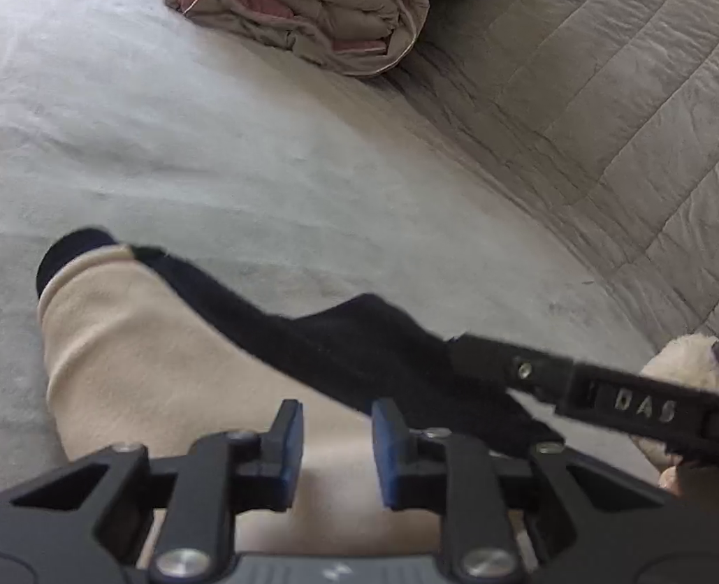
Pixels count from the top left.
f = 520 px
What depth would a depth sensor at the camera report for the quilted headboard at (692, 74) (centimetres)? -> 67.4 cm
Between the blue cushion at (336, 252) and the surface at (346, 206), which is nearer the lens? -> no blue cushion in view
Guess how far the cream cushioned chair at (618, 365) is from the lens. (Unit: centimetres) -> no cream cushioned chair visible
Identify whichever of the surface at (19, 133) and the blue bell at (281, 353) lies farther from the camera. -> not in the image
